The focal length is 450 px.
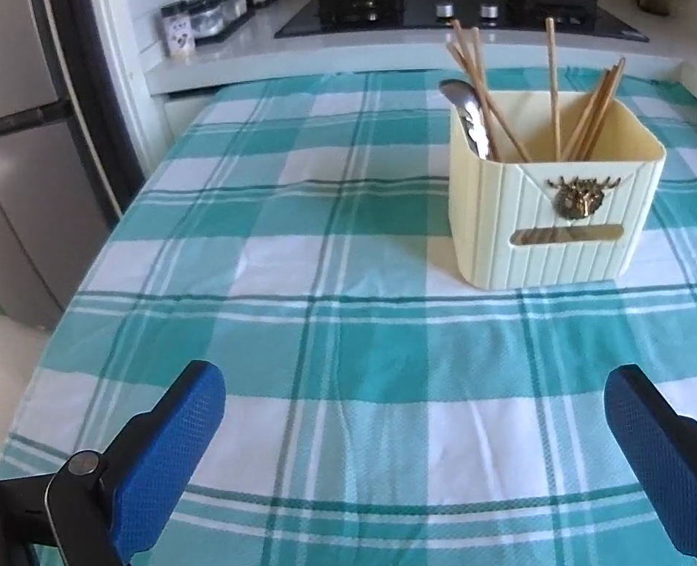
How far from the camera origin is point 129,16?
0.67 meters

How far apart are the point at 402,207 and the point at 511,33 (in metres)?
0.51

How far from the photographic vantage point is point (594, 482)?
0.791ft

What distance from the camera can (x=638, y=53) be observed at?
61.7cm

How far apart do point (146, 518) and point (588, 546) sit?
253 millimetres

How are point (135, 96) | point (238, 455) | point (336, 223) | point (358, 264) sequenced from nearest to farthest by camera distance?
point (238, 455)
point (358, 264)
point (336, 223)
point (135, 96)

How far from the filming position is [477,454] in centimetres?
27.3

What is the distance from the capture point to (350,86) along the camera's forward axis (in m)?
0.69

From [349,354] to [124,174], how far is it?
74.0 centimetres

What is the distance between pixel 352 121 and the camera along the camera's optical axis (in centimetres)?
60.5

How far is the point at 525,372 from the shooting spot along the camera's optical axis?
309 millimetres

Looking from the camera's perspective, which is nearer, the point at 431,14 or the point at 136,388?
the point at 136,388

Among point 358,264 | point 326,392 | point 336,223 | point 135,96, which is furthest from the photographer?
point 135,96

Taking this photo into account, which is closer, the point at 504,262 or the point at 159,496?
the point at 159,496

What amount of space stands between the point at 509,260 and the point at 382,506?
8.16 inches

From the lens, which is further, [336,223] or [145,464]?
[336,223]

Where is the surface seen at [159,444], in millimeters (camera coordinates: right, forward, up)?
(-40, 86, -34)

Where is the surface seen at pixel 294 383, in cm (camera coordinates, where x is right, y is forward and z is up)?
(-4.1, 33.2, -7.4)

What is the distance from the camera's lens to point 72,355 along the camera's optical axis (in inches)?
14.55

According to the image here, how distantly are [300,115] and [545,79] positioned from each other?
1.333 ft

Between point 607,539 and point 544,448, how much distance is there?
0.254 feet

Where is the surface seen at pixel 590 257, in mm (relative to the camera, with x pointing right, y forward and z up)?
(197, 334, 18)

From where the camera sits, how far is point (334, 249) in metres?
0.42
